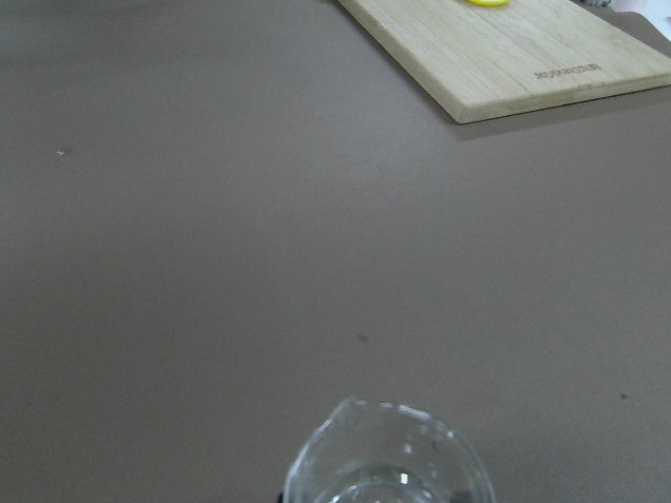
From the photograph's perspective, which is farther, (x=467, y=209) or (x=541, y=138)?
(x=541, y=138)

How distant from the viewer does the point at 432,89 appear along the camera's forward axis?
1.310 feet

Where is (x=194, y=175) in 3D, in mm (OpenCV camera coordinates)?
(-92, -50, 319)

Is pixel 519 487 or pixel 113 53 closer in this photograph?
pixel 519 487

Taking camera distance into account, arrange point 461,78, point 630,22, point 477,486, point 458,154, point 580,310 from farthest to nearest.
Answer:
point 630,22
point 461,78
point 458,154
point 580,310
point 477,486

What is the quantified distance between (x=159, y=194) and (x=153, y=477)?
172 mm

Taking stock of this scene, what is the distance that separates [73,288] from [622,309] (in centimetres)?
29.3

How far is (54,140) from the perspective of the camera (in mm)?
334

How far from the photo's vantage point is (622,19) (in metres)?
0.525

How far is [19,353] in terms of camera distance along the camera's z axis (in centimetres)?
22.6

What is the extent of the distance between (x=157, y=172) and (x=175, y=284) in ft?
0.317

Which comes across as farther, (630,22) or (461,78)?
(630,22)

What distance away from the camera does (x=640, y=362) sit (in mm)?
244

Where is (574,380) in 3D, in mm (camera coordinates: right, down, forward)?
(115, 62, 235)

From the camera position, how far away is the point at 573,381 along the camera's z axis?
234mm

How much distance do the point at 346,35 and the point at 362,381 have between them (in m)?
0.366

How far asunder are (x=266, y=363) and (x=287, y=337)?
0.67 inches

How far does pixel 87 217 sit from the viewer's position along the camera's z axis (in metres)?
0.287

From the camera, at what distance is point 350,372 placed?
0.755 ft

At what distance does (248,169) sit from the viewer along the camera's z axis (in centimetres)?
32.7

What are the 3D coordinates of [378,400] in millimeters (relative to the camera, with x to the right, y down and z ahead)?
(19, 67, 221)

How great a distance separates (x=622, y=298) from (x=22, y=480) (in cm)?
30.0

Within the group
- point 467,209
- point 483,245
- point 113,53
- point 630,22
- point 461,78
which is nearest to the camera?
point 483,245
